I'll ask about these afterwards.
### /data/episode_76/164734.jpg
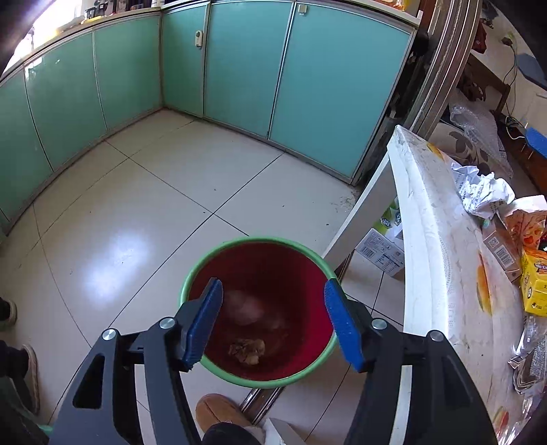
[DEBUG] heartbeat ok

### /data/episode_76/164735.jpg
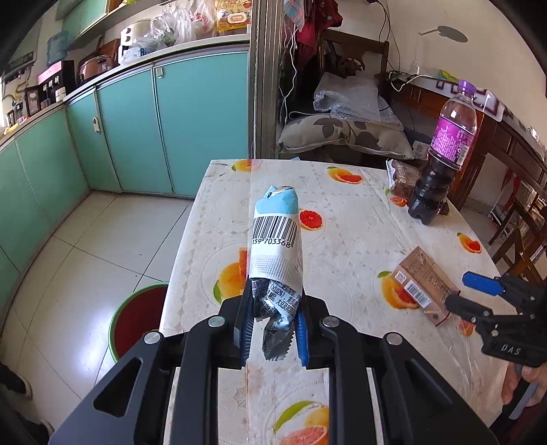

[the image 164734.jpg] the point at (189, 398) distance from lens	35 cm
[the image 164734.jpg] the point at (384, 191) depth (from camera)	34 cm
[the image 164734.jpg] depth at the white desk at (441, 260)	12 cm
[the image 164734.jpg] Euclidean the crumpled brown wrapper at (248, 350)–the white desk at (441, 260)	37 cm
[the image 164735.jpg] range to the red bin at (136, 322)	39 cm
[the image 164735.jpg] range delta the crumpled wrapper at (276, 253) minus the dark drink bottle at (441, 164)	-13 cm
